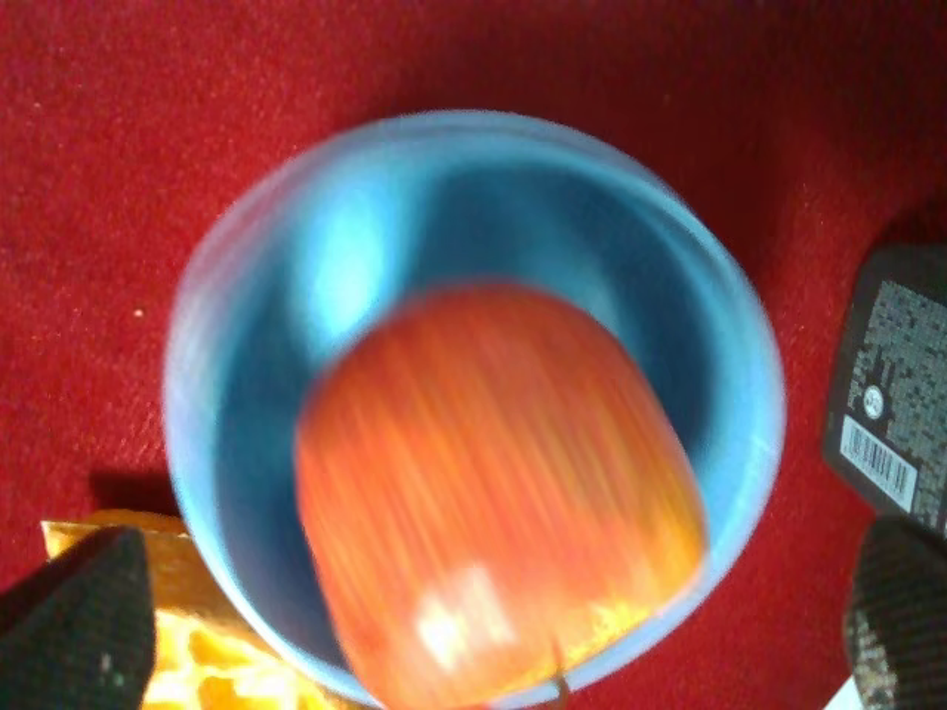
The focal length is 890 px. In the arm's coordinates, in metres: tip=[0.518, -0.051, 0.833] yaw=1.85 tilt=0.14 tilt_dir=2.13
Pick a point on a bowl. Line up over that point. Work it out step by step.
Bowl: at (672, 295)
Going straight down, the gripper lands at: (435, 332)
Error right in the image ≈ 0.046 m
Error up in the image ≈ 0.018 m
Image right, in the arm's axes = (cos(yaw), sin(yaw)) = (cos(1.85), sin(1.85)) = (-0.276, 0.961)
Image up, in the arm's axes = (-sin(yaw), cos(yaw)) = (-0.961, -0.276)
Move = error right × image right + error up × image up = 0.046 × (-0.276, 0.961) + 0.018 × (-0.961, -0.276) = (-0.030, 0.039) m
Target = tip + move = (0.518, -0.051) + (-0.030, 0.039) = (0.488, -0.012) m
Length of the move = √((-0.030)² + 0.039²) = 0.049 m
Lined up before the move (within 0.02 m)? 0.049 ≥ 0.02, so no
